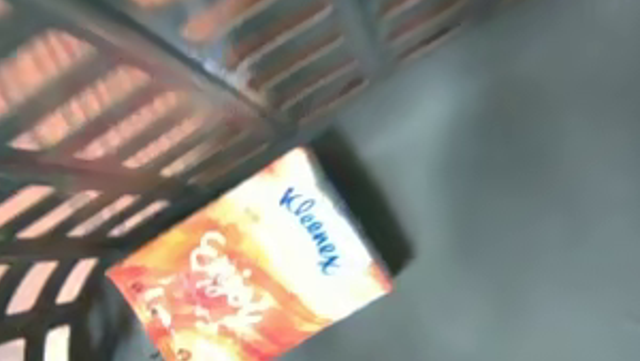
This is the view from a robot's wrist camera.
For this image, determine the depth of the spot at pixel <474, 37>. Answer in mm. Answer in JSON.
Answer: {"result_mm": 225}
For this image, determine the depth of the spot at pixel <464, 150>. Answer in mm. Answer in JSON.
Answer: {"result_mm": 233}
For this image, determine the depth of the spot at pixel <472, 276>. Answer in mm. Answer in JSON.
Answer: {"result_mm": 234}
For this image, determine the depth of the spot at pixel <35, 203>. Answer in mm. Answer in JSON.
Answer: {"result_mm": 162}
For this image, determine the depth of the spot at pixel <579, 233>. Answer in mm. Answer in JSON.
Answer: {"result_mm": 230}
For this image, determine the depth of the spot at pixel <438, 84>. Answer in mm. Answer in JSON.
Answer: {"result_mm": 231}
